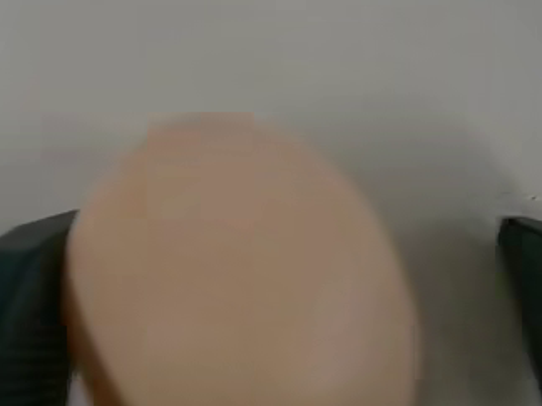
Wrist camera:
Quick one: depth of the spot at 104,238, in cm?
8.0
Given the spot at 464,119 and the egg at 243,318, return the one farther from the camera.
spot at 464,119
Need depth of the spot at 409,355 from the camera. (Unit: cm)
8.0
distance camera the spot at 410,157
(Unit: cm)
11.6
